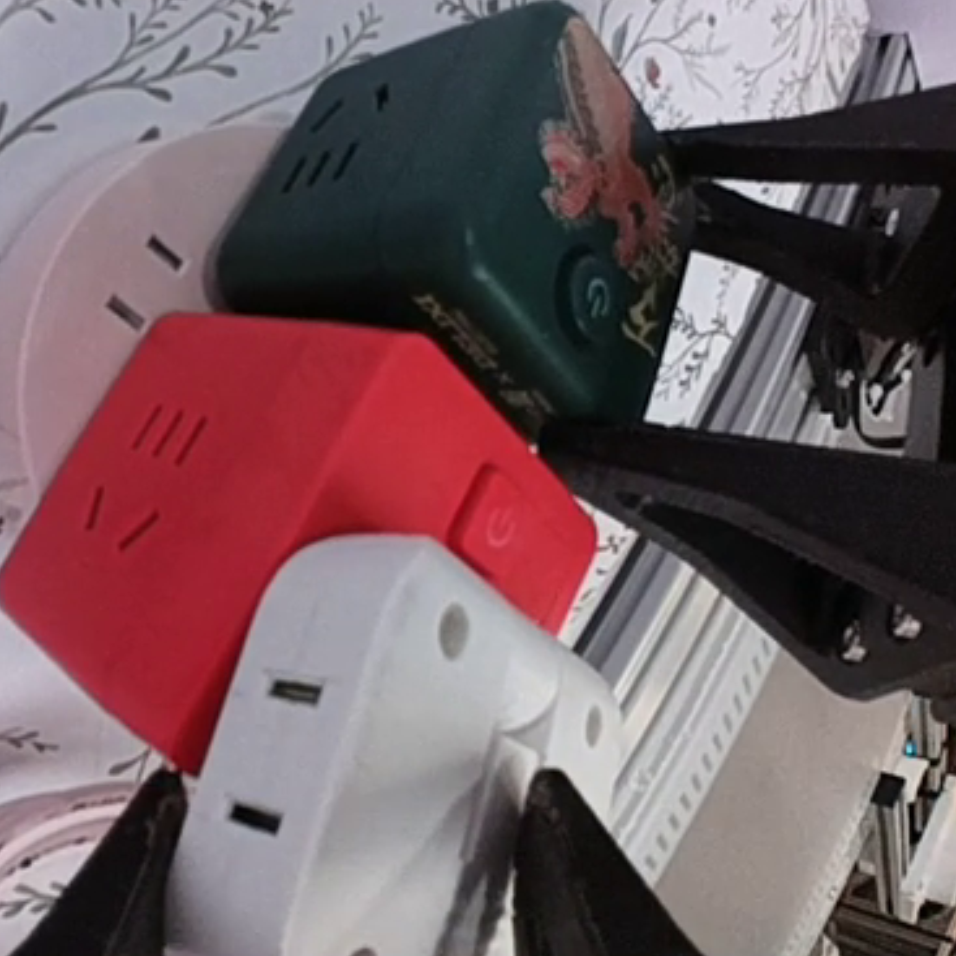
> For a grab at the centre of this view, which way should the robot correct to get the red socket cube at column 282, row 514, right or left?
left
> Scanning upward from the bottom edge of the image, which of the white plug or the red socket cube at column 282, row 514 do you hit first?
the white plug
